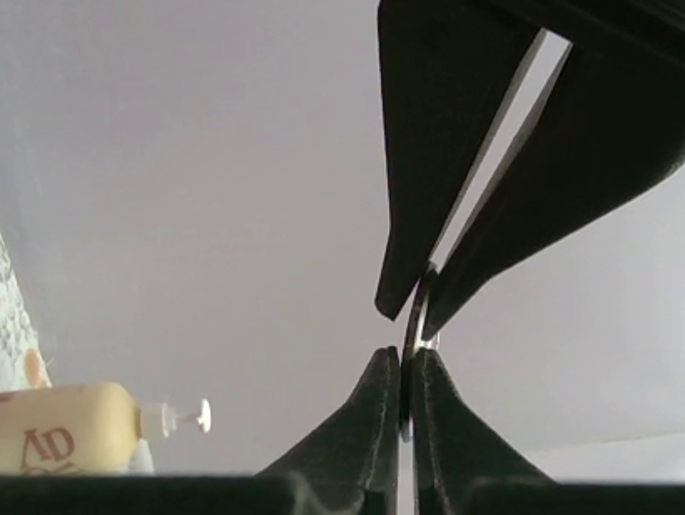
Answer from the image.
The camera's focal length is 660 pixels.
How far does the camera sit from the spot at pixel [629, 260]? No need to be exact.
Roughly 80 centimeters from the viewpoint.

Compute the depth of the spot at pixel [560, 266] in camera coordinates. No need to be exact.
Looks like 79 centimeters.

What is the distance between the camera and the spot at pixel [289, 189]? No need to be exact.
72 centimeters.

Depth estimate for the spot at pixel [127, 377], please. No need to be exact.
The spot at pixel [127, 377] sits about 81 centimeters away.

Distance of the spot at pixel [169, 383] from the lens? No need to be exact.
83 centimeters from the camera.

